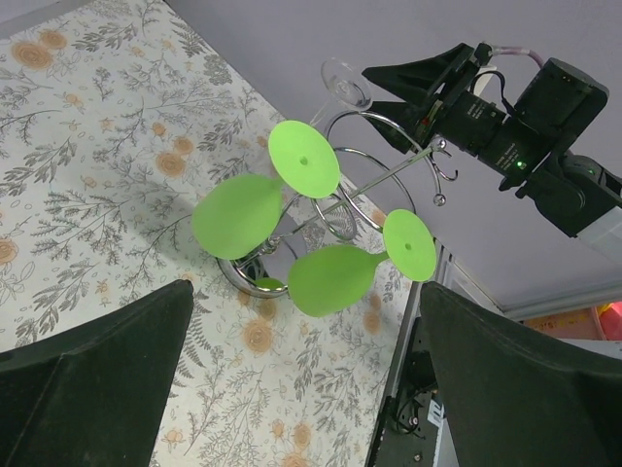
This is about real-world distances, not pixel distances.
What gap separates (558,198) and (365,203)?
1.313 feet

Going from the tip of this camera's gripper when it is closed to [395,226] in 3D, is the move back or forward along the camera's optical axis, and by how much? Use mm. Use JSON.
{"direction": "forward", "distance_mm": 220}

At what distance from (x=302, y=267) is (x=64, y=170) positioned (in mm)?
301

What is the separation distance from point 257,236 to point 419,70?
0.839ft

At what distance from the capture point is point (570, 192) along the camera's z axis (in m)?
0.373

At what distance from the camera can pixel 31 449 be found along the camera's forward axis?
0.067m

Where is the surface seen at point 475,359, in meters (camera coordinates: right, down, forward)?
(0.043, 0.032, 0.099)

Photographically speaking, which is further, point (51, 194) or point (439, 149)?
point (51, 194)

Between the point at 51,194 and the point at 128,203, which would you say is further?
the point at 128,203

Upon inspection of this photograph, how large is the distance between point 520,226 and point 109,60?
30.40 inches

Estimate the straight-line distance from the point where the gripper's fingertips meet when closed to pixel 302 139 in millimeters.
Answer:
216

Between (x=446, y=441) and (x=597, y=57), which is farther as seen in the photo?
(x=446, y=441)

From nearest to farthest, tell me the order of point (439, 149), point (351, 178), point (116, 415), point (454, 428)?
point (116, 415), point (454, 428), point (439, 149), point (351, 178)

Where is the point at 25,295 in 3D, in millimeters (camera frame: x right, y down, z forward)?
(-288, 57, 374)

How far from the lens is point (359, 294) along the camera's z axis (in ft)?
1.432

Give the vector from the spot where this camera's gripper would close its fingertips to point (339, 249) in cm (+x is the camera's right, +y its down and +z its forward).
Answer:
(3.4, -0.6, 29.2)

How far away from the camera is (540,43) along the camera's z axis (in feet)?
1.731

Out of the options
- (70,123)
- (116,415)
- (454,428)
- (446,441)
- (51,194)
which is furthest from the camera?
(446,441)

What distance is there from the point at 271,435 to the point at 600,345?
0.424 metres

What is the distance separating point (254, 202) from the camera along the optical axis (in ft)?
1.225

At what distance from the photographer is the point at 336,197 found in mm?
678

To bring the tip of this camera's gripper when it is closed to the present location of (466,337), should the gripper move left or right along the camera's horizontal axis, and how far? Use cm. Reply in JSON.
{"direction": "right", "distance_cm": 4.7}

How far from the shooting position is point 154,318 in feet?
0.375

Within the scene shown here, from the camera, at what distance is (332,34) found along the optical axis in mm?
620

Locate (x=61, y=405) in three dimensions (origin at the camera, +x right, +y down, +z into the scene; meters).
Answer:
(-0.049, 0.032, 0.072)

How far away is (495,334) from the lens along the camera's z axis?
0.298 feet

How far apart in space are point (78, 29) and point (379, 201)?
574 millimetres
